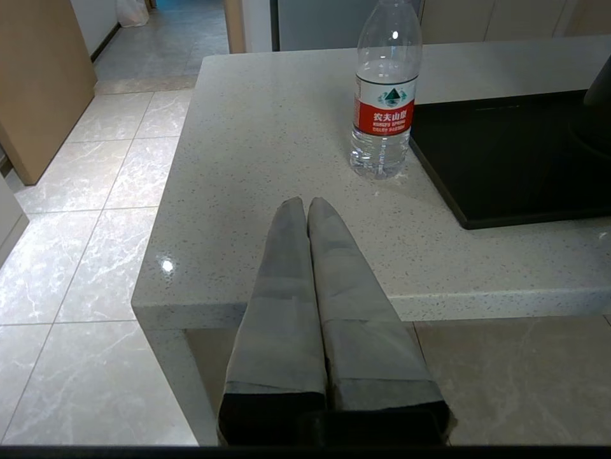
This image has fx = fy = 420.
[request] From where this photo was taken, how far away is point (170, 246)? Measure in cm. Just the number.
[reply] 42
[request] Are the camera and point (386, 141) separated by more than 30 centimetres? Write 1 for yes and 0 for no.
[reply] 1
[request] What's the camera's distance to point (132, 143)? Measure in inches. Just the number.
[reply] 94
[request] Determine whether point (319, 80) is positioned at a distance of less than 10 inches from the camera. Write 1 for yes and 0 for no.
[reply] 0
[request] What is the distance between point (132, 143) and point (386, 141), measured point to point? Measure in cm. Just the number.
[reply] 227
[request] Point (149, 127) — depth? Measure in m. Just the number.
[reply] 2.56
